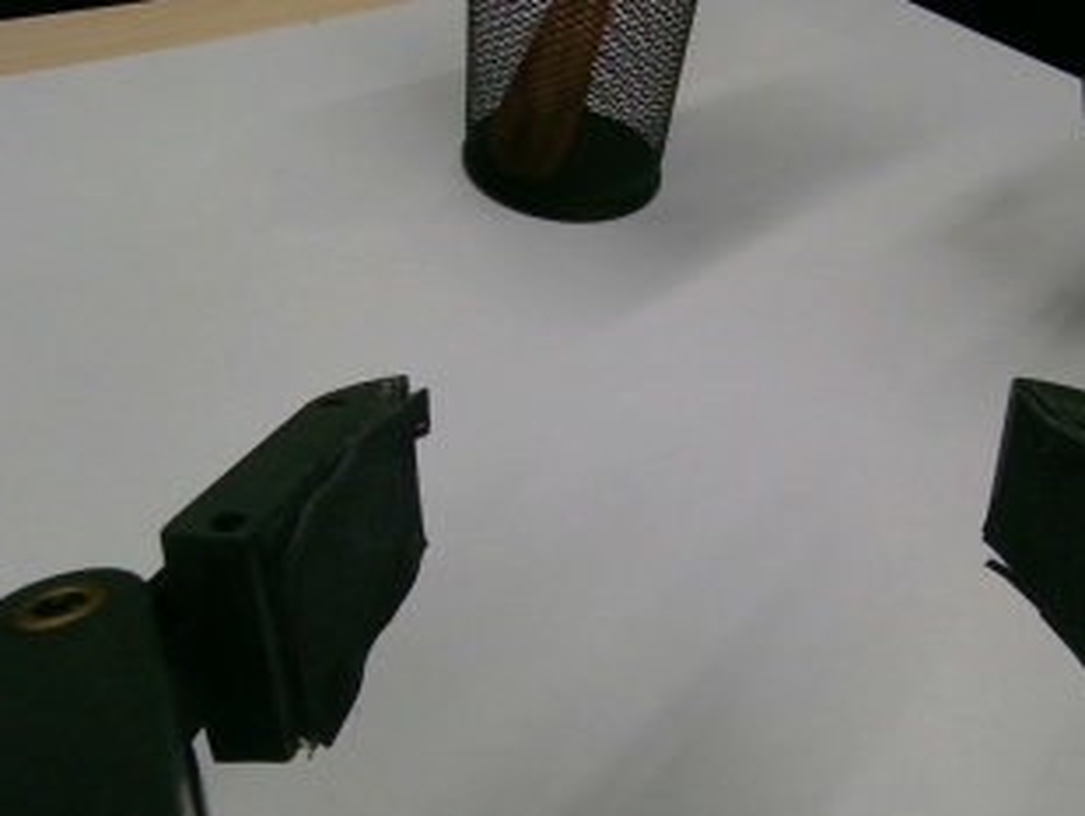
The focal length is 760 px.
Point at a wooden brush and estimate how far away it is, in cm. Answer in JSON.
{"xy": [537, 113], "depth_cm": 26.7}
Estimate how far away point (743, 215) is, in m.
0.321
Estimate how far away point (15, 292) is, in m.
0.222
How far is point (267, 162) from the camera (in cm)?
28.7
